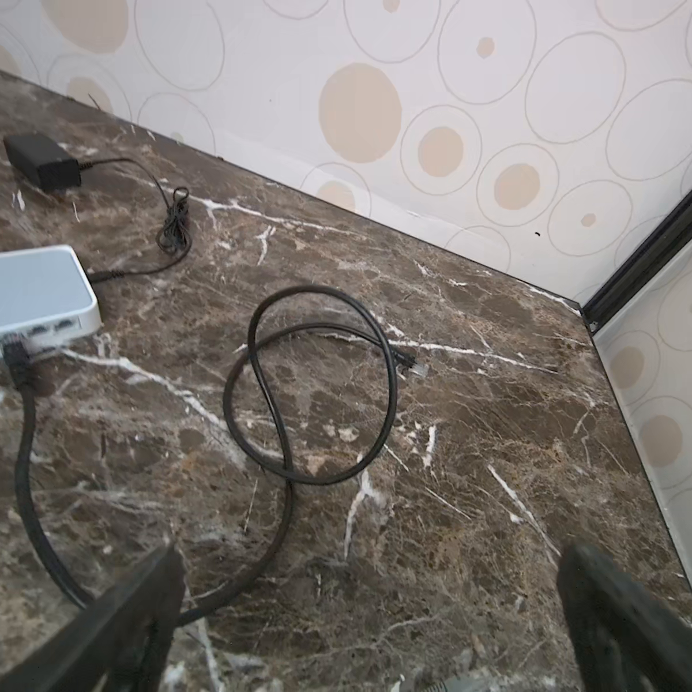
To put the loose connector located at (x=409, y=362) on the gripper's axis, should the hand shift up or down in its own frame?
Move the gripper down.
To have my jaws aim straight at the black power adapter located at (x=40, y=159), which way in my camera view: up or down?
Up, in the image.
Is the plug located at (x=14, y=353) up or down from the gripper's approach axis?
Move the gripper down.
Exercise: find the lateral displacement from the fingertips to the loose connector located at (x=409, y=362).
About 3.8 cm right, I think.
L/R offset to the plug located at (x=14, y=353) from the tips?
Close to 22.2 cm left.
